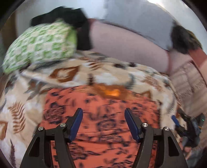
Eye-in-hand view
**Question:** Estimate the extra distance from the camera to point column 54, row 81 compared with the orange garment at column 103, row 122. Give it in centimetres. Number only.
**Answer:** 4.5

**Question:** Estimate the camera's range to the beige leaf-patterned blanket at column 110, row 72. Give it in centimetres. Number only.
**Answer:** 38.9

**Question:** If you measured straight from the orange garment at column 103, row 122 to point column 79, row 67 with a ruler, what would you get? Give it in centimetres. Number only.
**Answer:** 27.1

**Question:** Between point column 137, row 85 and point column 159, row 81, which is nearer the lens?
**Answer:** point column 137, row 85

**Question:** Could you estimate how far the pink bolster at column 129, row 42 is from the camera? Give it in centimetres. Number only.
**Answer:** 40.9

